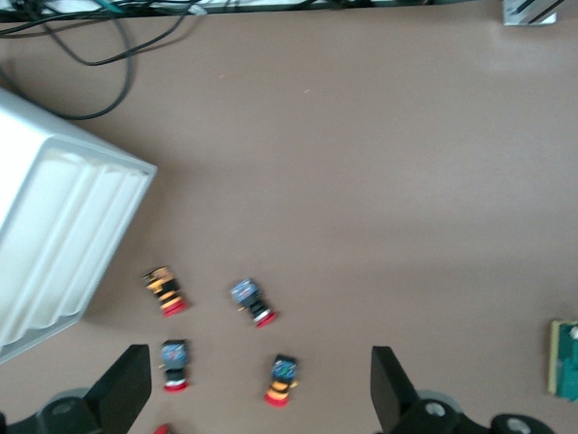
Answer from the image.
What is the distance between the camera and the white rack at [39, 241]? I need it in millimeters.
395 mm.
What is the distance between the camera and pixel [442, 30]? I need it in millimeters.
610 mm.
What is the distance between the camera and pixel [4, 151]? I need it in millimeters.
323 mm.
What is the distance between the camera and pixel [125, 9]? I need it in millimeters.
603 mm.
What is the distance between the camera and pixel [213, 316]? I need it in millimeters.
617 mm.
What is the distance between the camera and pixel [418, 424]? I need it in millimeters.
99 mm.
